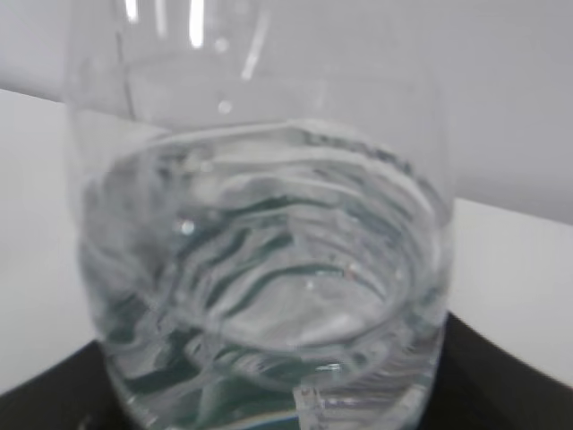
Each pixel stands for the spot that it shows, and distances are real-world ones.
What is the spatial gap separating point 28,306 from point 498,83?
0.283 metres

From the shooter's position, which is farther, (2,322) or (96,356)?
(2,322)

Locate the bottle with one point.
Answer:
[260,225]

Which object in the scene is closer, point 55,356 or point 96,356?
point 96,356

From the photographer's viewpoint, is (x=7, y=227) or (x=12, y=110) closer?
(x=7, y=227)

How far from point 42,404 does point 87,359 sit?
0.045 ft

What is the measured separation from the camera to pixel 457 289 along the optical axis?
22.3 centimetres

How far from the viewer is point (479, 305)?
213 mm

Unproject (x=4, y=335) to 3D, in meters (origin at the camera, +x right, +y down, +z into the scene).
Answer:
(-0.134, 0.065, 0.209)

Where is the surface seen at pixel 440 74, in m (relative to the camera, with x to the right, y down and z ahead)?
(0.094, -0.077, 0.274)

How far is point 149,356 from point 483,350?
59mm

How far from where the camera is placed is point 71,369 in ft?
0.241

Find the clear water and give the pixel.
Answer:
(269, 313)

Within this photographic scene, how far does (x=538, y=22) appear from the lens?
233mm

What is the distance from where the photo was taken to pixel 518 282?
0.226m

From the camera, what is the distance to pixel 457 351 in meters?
0.077

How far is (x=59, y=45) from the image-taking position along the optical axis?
41.1cm

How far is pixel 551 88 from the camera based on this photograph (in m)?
0.243
